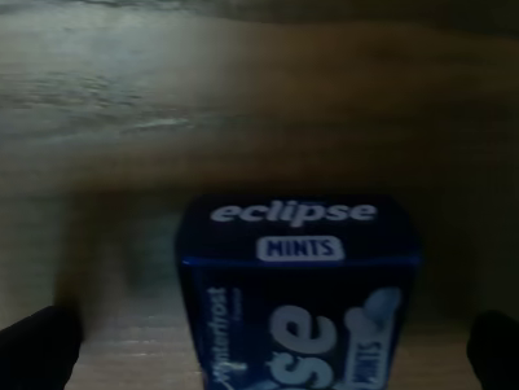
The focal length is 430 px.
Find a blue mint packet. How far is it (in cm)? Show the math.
Location: (298, 264)
Edge pixels: (185, 302), (405, 302)
Size in the image = 405 - 185 = 220 px
Actual size ≈ 3.6 cm
Depth = focal length × actual size / size in the image = 430 × 3.6 / 220 = 7.0 cm
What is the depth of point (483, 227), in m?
0.09
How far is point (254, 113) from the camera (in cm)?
7.6
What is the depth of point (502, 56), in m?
0.07
